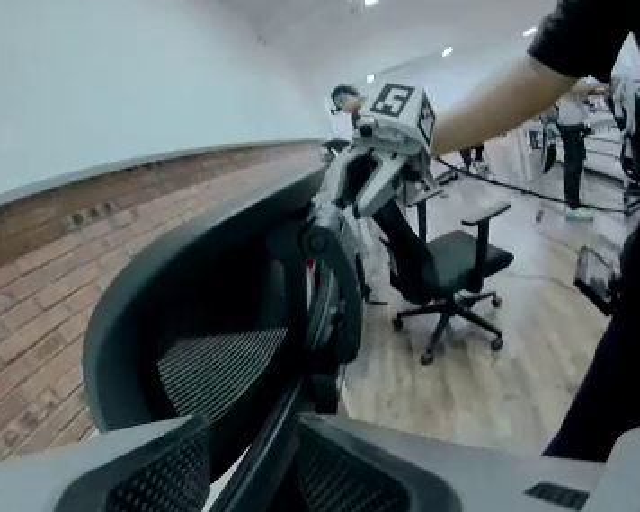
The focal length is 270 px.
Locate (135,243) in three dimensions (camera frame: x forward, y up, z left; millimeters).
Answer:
(861, 60, 677)

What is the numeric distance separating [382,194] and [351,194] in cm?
6.9

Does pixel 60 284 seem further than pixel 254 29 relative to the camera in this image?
No

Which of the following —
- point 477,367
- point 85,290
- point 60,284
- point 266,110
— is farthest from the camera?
point 266,110

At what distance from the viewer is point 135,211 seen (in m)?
0.895

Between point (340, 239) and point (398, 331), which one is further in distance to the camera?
point (398, 331)

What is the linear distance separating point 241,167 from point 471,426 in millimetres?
1993

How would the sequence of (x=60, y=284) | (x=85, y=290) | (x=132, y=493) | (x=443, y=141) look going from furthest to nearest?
(x=85, y=290) > (x=60, y=284) > (x=443, y=141) > (x=132, y=493)

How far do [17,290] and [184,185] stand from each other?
898 mm

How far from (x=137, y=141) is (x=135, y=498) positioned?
3.916 ft

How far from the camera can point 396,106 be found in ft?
1.136

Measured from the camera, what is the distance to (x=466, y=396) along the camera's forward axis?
45.96 inches

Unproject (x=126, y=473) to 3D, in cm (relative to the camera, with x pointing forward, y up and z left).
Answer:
(4.8, -6.0, 5.0)

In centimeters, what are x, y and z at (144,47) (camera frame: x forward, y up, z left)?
(102.0, 110.0, 81.1)

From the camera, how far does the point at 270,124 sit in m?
2.398

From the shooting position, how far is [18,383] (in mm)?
367

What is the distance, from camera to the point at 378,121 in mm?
362

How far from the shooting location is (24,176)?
0.440 metres

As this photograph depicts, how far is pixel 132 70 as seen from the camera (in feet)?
2.995

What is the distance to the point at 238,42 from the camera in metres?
2.293

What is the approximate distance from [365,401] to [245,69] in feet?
9.221

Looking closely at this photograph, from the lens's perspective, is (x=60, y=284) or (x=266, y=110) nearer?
(x=60, y=284)

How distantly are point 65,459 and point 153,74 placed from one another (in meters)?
1.575
